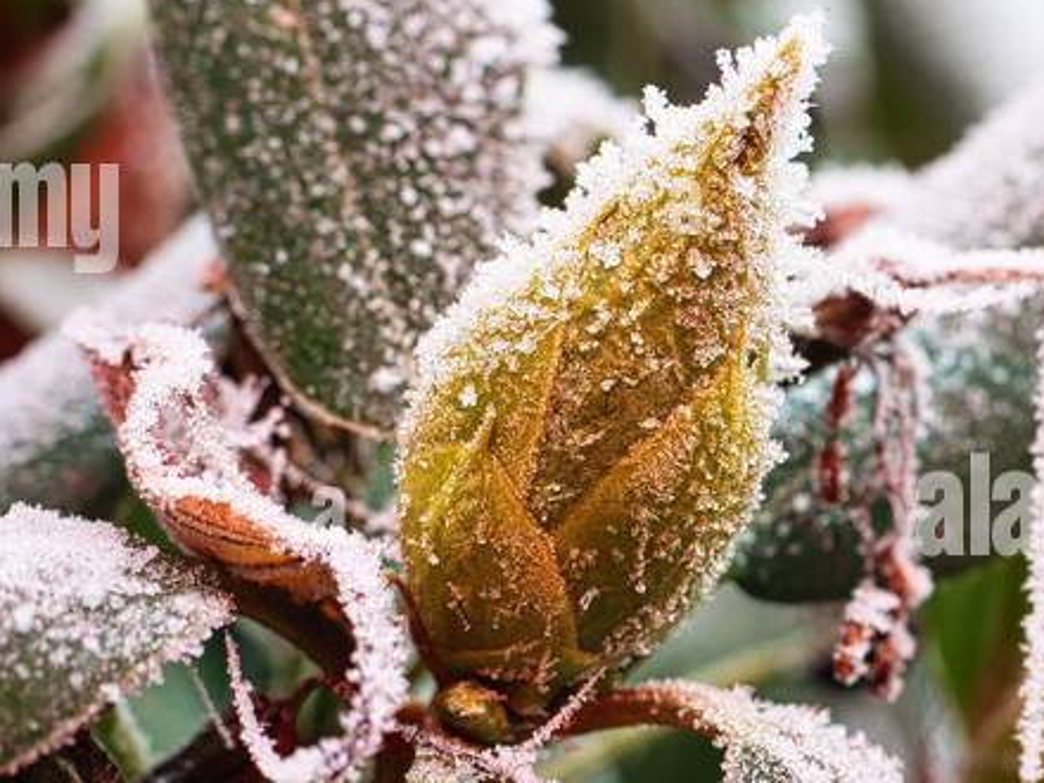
need width of the frost-covered bud located at (610, 399)
Tell me briefly.
Around 1.6 cm, I'd say.

If I'm looking through this camera, how far away is the frost-covered bud located at (610, 399)? Tell me briefly.
16.6 cm.

Estimate the actual length of the frost-covered bud located at (610, 399). Tell me briefly.
Roughly 3.5 cm at its longest.

